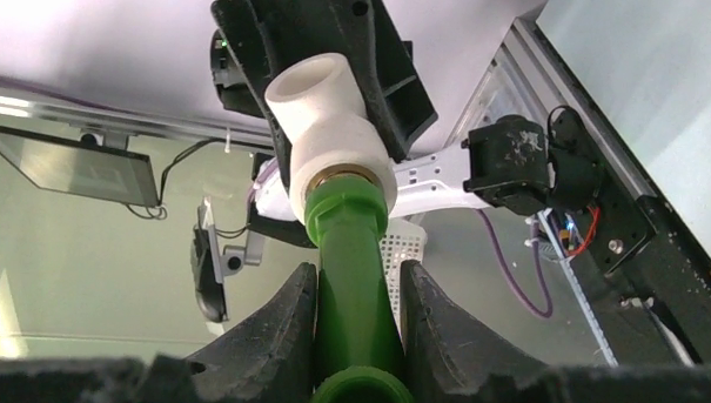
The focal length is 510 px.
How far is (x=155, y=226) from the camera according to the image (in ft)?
4.277

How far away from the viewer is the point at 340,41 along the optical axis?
250mm

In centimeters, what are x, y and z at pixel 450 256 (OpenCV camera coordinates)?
(15.7, 9.1, 83.4)

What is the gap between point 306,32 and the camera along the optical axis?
0.252 meters

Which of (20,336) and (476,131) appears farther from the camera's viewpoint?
(20,336)

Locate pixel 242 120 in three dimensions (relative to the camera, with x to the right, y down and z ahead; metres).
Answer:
(-0.182, -0.130, 0.819)

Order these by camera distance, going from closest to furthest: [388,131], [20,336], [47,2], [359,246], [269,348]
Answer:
[269,348] → [359,246] → [388,131] → [47,2] → [20,336]

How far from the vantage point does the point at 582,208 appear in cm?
53.4

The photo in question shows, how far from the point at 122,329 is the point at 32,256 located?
0.364 metres

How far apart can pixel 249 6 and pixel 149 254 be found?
1253 mm

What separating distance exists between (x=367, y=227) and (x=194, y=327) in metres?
1.560

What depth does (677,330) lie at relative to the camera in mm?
432

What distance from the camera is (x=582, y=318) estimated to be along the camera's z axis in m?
0.536

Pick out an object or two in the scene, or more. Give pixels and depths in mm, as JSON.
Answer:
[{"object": "green faucet", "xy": [354, 262], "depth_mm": 139}, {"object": "white fitting", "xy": [330, 133], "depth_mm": 176}]

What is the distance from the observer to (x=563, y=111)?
0.602 meters

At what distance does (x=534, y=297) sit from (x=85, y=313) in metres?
1.329

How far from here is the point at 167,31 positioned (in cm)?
69.9

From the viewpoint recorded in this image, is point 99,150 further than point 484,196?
Yes
